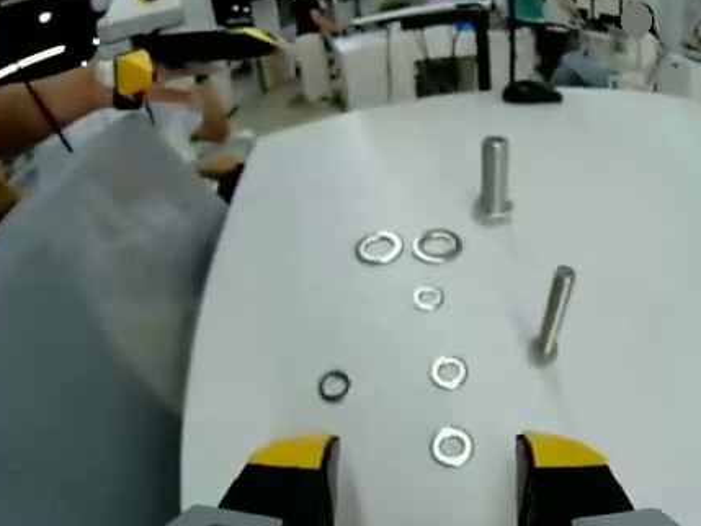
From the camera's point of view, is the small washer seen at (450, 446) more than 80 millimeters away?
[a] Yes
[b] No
a
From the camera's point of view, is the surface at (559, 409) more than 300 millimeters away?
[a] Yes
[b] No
b
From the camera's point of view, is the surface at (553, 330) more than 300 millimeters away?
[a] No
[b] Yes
a
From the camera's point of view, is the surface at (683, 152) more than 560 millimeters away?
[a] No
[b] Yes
a
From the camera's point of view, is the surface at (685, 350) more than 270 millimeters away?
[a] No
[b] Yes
a
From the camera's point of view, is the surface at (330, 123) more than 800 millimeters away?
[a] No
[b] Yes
a
